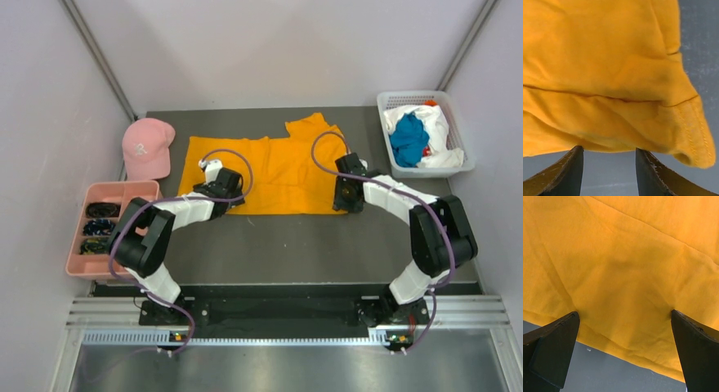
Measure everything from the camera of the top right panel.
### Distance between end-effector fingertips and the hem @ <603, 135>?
approximately 1.8 centimeters

